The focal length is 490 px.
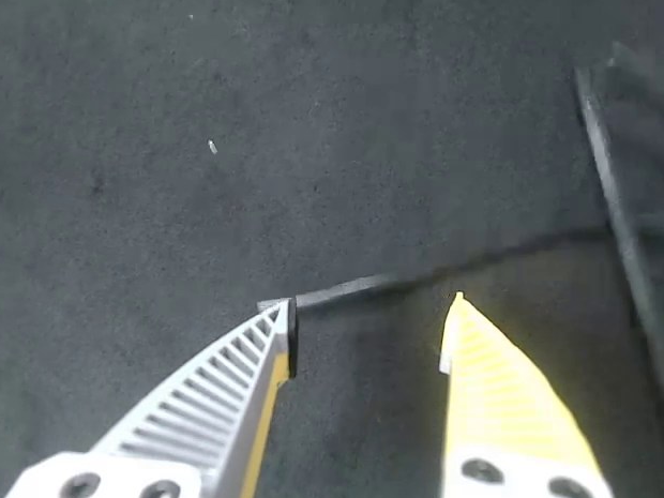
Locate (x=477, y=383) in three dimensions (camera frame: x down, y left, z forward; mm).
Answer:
(27, -29, 99)

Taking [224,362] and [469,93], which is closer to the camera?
[224,362]

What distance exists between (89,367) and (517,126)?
163mm

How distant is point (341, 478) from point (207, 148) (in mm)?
117

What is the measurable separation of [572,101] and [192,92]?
0.130 meters

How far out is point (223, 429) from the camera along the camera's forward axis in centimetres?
8.5

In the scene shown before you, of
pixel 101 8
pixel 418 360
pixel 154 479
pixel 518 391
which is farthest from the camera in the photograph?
pixel 101 8

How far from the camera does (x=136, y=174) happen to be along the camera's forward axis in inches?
6.68

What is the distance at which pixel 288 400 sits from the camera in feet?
0.512

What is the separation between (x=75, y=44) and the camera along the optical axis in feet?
0.584

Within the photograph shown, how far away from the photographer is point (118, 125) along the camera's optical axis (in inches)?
6.79

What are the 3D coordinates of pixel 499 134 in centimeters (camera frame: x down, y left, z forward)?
(-3.8, -5.6, 16.4)

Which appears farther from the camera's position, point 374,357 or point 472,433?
point 374,357

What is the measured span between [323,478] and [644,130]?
0.495 ft

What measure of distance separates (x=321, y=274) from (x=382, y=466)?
0.203ft

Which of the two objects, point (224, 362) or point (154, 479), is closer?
point (154, 479)

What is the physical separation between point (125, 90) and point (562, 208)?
6.13 inches

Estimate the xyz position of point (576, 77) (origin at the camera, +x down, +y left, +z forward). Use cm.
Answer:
(-5.7, -8.1, 16.4)

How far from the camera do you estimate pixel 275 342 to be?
0.111 metres

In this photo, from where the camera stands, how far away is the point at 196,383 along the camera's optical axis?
0.095 m

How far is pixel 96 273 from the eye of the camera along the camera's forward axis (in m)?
0.165

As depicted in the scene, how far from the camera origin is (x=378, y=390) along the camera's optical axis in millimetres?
155

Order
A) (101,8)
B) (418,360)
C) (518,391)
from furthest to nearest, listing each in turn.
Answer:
1. (101,8)
2. (418,360)
3. (518,391)
